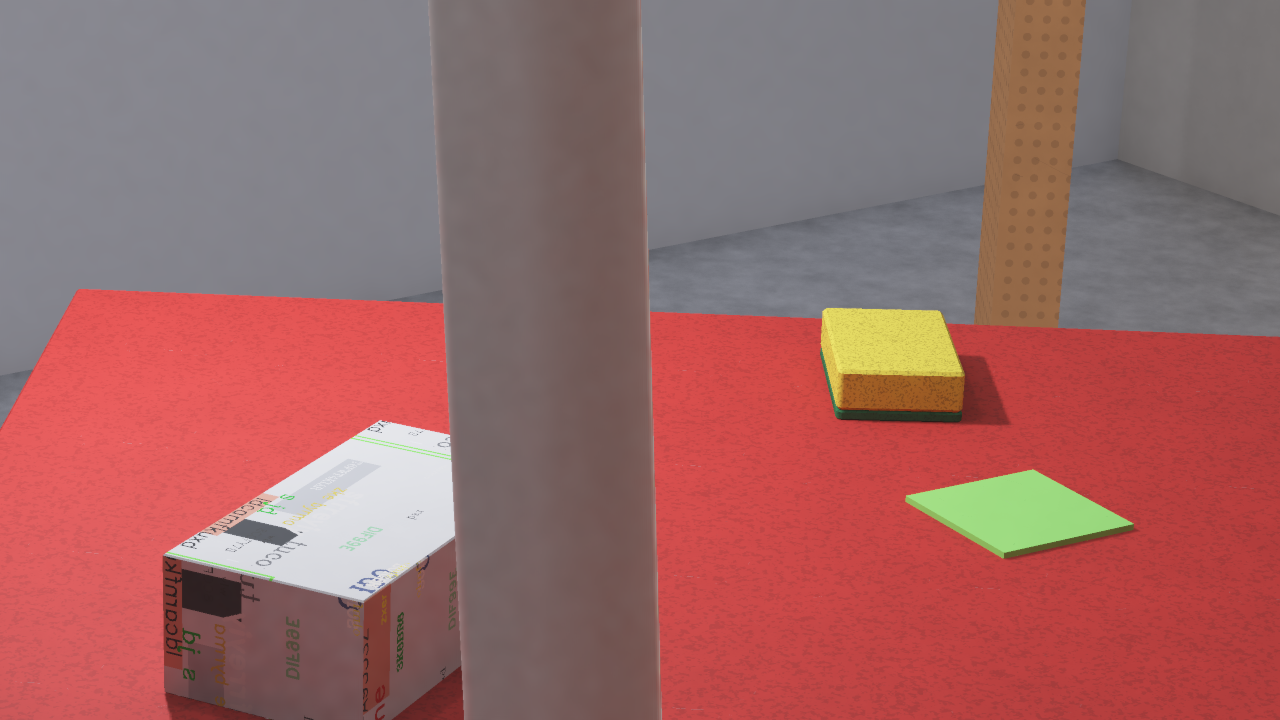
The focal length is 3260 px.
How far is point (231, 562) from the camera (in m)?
1.50
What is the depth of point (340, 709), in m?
1.48
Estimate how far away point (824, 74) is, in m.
5.08
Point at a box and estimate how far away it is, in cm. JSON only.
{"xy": [323, 587], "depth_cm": 147.3}
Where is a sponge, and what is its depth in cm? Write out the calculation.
Location: (891, 365)
Endpoints: (822, 363), (961, 366)
Apparent span = sqrt((961 - 822)^2 + (366 - 363)^2) = 139 px
Actual span ≈ 8.7 cm
Distance = focal length * actual span / apparent span = 3260 * 8.7 / 139 = 204.0 cm
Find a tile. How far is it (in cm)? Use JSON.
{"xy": [1019, 513], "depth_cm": 176.6}
